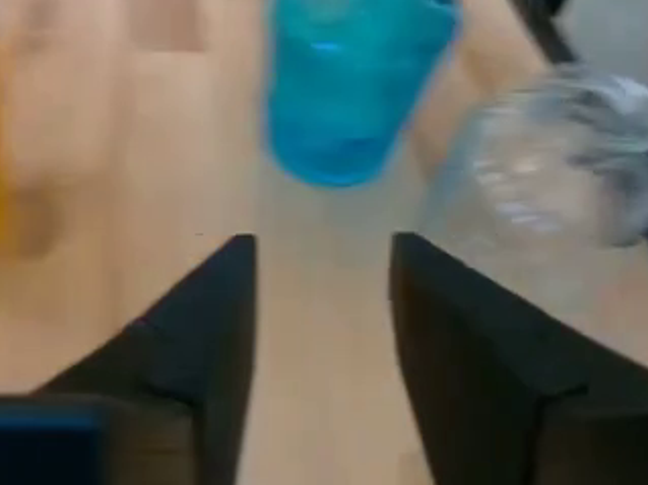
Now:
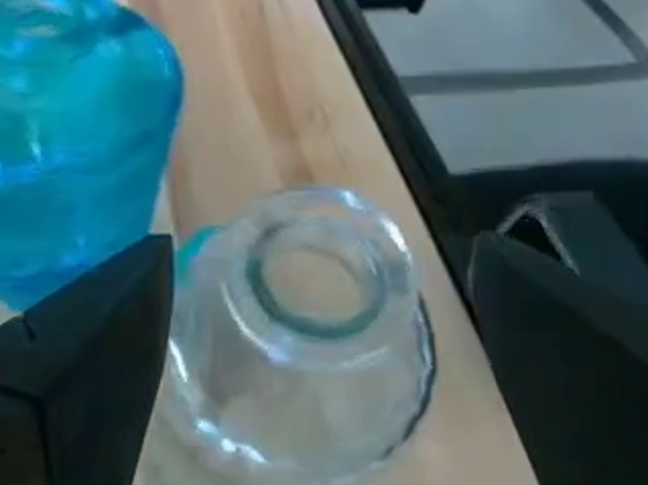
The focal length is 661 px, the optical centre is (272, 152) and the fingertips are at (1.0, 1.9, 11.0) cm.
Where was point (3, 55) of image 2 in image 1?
out of view
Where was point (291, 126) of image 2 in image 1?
[488, 80]
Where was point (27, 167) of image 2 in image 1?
[355, 51]
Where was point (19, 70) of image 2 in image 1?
out of view
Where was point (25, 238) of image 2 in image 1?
[336, 110]
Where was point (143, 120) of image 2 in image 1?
[431, 31]
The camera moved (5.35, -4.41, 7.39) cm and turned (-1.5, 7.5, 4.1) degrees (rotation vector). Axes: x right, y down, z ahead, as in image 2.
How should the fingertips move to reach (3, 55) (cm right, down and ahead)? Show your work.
Same point in image 1: out of view, so can't triangulate
Estimated depth ≈ 14.5 cm
Right of the camera = (x - centre x) × depth / focal length = (3 - 272) × 14.5 / 661 = -5.9 cm
Down from the camera = (y - centre y) × depth / focal length = (55 - 152) × 14.5 / 661 = -2.1 cm
Offset = (right, down, depth) - fingertips = (-5.9, -2.1, 14.5) - (1.0, 1.9, 11.0) = (-6.9, -4.0, 3.5) cm
Between the fingers? no
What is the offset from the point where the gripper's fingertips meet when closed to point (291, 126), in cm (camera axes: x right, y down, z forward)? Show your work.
Same point in image 1: (488, 80)
Lens distortion: small
With the camera's turn undone = (488, 80) rotated by (1.5, -7.5, -4.1) degrees = (390, 53)
Shift in x = 390 - 291 = 99 px
Pixels from centre = 390 - 272 = 118 px
Depth = (focal length × move right - pixels from centre × move ahead) / shift = (661 × 5.35 - 118 × 7.39) / 99 = (3536.35 - 872.02) / 99 = 2664.33 / 99 = 26.9 cm
Right of the camera = (x - centre x) × depth / focal length = (291 - 272) × 26.9 / 661 = 0.8 cm
Down from the camera = (y - centre y) × depth / focal length = (126 - 152) × 26.9 / 661 = -1.1 cm
Offset = (right, down, depth) - fingertips = (0.8, -1.1, 26.9) - (1.0, 1.9, 11.0) = (-0.2, -3.0, 15.9) cm
Between the fingers? no
